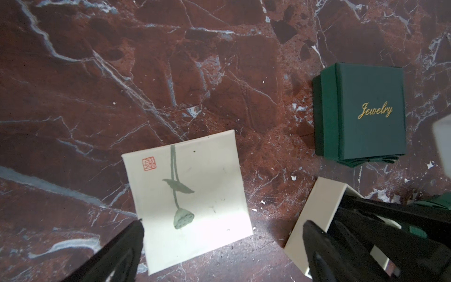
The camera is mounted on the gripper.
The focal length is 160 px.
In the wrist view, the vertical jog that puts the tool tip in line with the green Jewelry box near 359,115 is 4 centimetres up.
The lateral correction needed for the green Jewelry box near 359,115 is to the right.
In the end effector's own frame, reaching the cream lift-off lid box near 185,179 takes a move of 3 centimetres left, 1 centimetre up and 4 centimetres forward.
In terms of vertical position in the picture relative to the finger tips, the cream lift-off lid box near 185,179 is further up.
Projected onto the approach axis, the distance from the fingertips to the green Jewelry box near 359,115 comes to 8 centimetres.
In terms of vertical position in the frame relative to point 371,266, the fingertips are further up.
